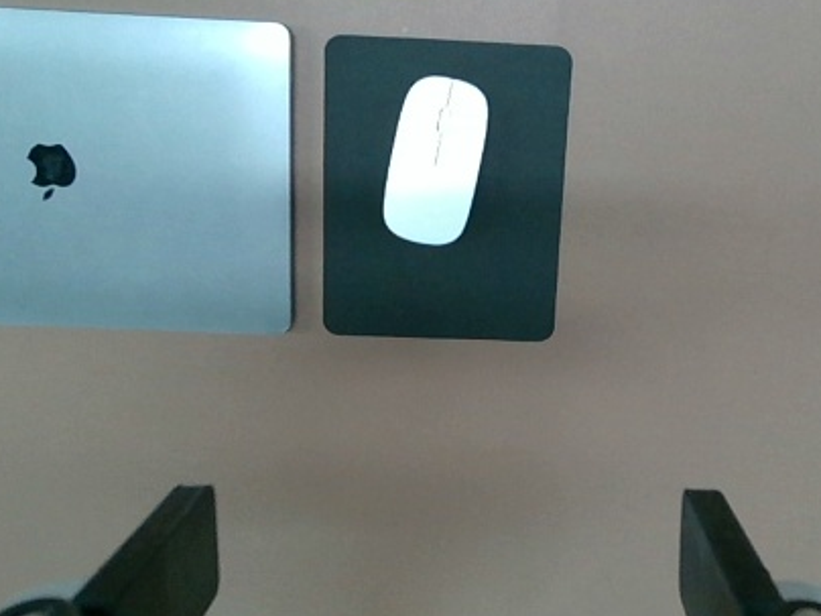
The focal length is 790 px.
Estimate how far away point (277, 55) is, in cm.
50.7
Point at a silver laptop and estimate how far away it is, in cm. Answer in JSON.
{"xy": [57, 169], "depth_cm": 51.6}
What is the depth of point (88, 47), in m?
0.500
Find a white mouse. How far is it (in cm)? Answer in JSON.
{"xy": [441, 129], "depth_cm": 51.1}
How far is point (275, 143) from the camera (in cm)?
51.9
